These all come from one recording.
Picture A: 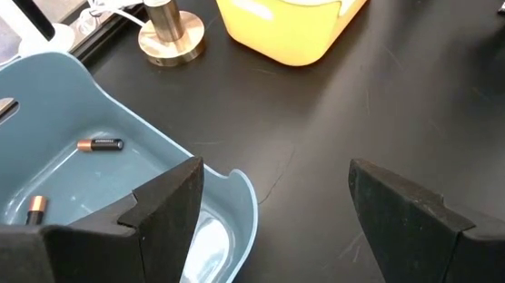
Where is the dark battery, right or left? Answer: left
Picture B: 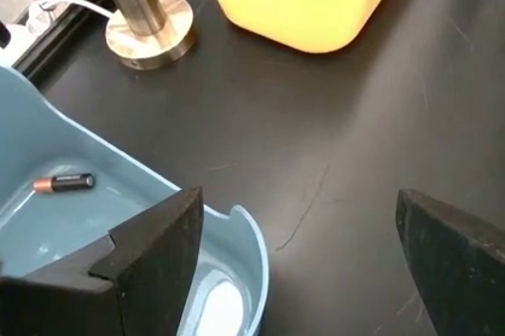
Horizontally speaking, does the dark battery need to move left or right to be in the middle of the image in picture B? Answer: right
